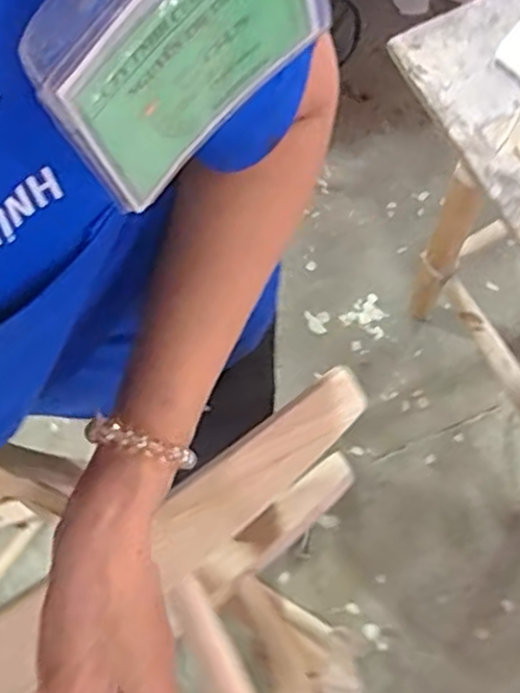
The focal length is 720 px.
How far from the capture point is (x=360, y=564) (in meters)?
1.160

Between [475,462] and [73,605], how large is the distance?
98.0 cm

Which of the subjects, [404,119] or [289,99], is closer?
[289,99]

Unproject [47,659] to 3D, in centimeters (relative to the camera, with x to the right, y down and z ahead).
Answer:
(-7.8, 11.4, 28.6)

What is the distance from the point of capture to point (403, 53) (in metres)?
0.630

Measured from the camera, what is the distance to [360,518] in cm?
117.5

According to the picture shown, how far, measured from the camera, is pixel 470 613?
3.706 feet

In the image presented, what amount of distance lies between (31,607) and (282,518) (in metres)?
0.358

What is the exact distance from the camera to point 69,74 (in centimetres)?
17.3

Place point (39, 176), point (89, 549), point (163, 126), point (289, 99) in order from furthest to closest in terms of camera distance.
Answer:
point (89, 549) → point (289, 99) → point (163, 126) → point (39, 176)

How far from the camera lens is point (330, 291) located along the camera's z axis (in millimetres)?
1260

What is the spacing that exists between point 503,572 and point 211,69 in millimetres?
1092

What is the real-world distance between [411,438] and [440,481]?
0.082 meters

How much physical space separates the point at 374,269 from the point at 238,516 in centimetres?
88.7

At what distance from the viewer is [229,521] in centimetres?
44.0

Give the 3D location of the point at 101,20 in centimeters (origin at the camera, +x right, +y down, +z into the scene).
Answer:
(-3.9, -8.1, 17.3)

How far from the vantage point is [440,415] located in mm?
1198

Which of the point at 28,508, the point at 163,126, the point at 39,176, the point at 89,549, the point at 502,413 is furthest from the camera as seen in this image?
the point at 502,413

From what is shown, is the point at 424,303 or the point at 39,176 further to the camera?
the point at 424,303

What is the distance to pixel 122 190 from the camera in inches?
8.49

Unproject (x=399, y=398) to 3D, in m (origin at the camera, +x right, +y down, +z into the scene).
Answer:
(0.238, 0.084, 1.211)

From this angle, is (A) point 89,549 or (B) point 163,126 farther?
(A) point 89,549

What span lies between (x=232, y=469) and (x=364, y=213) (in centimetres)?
93.7
